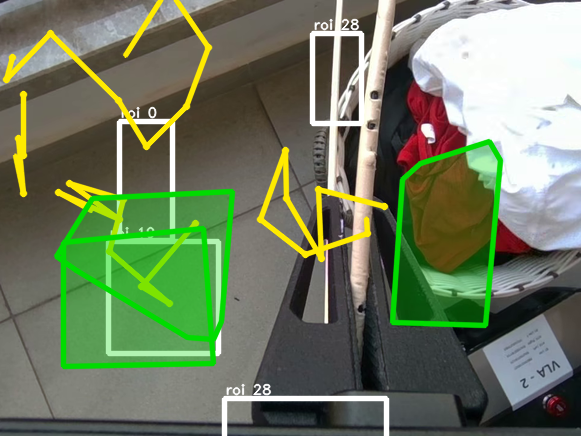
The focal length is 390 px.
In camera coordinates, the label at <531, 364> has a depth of 515 millimeters.
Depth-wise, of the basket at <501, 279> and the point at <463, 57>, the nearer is the point at <463, 57>.
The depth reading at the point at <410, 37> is 484 millimeters.
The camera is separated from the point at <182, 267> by 768 millimeters.
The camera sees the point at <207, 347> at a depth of 755 millimeters.
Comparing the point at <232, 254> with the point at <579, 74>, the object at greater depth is the point at <232, 254>.
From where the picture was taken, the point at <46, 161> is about 764 millimeters away.
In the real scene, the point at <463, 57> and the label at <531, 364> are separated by 412 millimeters, point to point.
